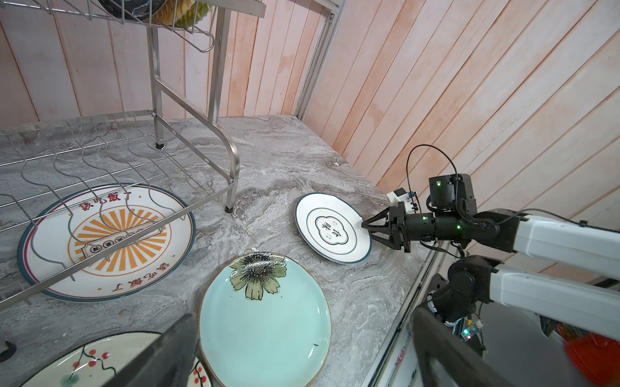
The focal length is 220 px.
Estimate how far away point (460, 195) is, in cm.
41.3
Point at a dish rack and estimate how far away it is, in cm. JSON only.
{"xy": [102, 134], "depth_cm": 46.3}
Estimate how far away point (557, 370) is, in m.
0.482
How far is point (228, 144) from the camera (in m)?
0.360
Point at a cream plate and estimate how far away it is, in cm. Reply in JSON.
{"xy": [328, 221], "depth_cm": 53.3}
